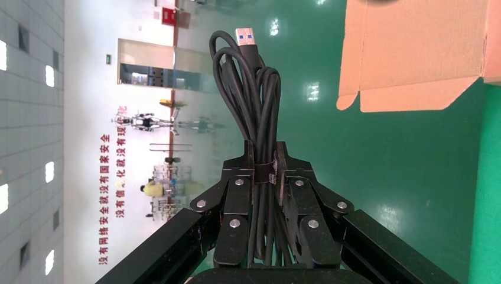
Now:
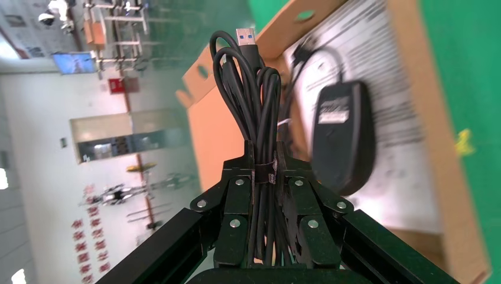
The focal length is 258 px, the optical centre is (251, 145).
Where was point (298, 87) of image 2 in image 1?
out of view
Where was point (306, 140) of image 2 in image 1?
out of view
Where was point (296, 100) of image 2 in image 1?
out of view
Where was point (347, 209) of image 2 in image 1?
on the gripper
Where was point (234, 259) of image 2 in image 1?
on the gripper
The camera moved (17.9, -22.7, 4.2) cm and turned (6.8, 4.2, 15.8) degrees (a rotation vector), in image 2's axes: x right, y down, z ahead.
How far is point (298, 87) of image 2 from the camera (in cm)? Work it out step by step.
Match in image 1: out of view, so can't triangulate
Depth ≈ 28.7 cm
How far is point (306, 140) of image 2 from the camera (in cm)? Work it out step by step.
Match in image 1: out of view, so can't triangulate
Depth ≈ 29.1 cm
